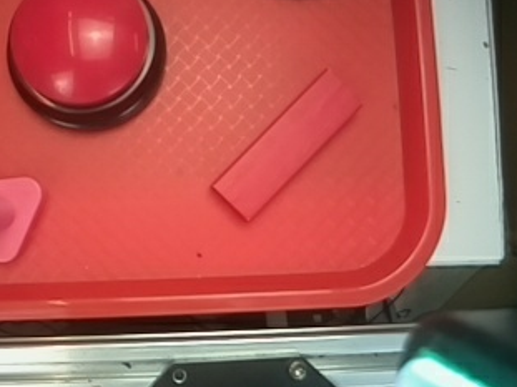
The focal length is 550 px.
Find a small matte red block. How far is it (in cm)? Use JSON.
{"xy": [286, 145], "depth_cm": 30.6}
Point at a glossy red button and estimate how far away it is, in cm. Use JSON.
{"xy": [83, 47], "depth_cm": 27.7}
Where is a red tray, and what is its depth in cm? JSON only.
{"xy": [409, 53], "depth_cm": 30.7}
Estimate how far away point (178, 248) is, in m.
0.306
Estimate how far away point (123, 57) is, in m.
0.282
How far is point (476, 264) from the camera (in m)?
0.309
